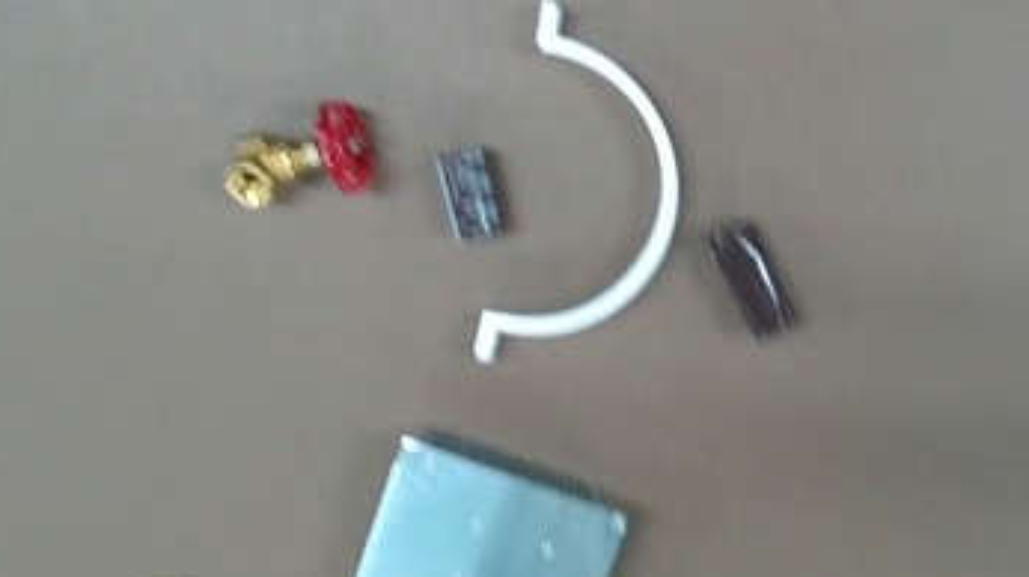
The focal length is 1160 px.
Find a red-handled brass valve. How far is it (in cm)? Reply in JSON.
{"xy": [269, 162], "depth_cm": 62.2}
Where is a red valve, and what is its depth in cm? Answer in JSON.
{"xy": [343, 132], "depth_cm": 61.1}
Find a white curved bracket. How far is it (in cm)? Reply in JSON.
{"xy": [527, 325], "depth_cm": 63.6}
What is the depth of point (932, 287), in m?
0.651
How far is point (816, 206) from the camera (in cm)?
64.8
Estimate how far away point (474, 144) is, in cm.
64.9
